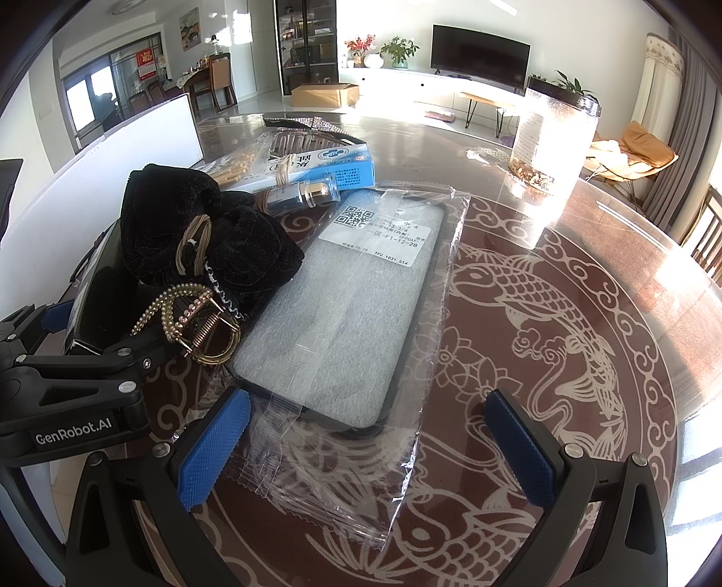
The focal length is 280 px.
the point at (422,383) depth from viewpoint ... 4.1 inches
the point at (353,251) depth from viewpoint ... 5.7 inches
the point at (274,432) depth from viewpoint ... 4.3 inches
the point at (407,430) depth from viewpoint ... 4.0 inches
the point at (514,162) depth from viewpoint ... 9.0 inches
the point at (215,522) depth from viewpoint ... 3.2 inches
